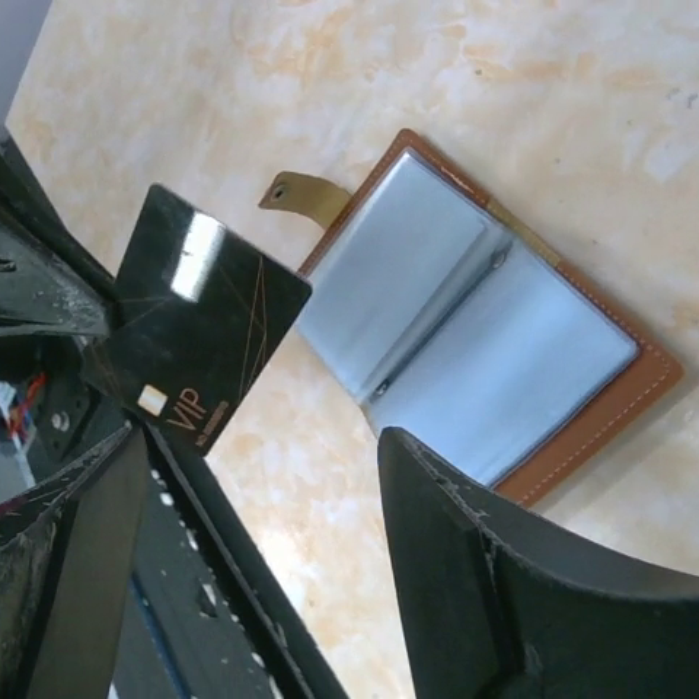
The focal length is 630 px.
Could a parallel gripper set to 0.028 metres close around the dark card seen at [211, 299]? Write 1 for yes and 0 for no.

0

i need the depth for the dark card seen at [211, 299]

181 millimetres from the camera.

